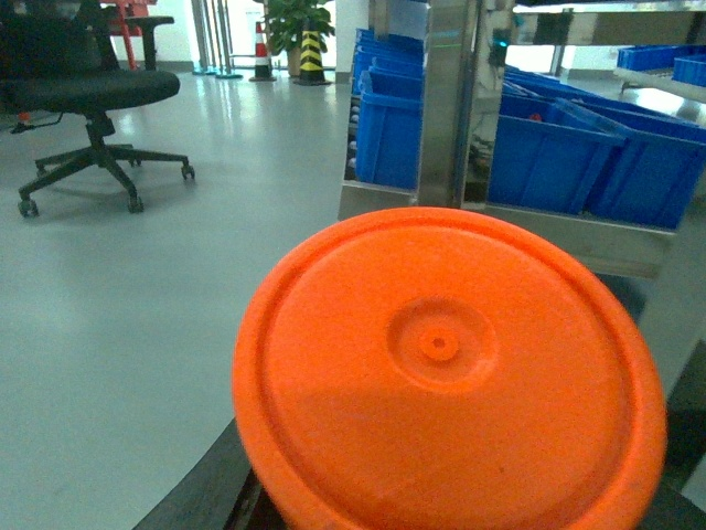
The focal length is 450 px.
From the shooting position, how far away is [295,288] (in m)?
0.07

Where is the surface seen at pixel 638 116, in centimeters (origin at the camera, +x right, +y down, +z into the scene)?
(68.4, -38.9, 108.4)

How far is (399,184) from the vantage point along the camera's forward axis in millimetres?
832

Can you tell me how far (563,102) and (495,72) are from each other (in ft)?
1.74

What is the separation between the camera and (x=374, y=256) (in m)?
0.07

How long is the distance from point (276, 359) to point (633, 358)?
0.05 meters

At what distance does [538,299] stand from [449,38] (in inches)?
25.82

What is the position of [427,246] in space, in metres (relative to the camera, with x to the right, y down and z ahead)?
(0.010, -0.004, 0.068)

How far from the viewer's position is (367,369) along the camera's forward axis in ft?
0.22

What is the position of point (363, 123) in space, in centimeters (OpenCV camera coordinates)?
(0.5, -27.5, 80.6)

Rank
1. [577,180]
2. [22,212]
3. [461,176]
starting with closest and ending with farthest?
1. [461,176]
2. [577,180]
3. [22,212]

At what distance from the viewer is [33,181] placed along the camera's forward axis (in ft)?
5.19

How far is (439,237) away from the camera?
6.8cm

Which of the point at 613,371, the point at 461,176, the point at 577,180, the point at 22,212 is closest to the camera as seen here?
the point at 613,371

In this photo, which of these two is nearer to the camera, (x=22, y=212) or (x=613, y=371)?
(x=613, y=371)

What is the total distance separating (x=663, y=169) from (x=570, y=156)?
0.633 feet

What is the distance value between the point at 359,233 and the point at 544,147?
82.6 centimetres

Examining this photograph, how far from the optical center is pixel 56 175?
162.9cm

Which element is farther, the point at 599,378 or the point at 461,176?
the point at 461,176

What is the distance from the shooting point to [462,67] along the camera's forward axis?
2.095 feet

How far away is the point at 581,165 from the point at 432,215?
0.86m

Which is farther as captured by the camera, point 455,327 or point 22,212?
point 22,212

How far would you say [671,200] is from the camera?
870 mm
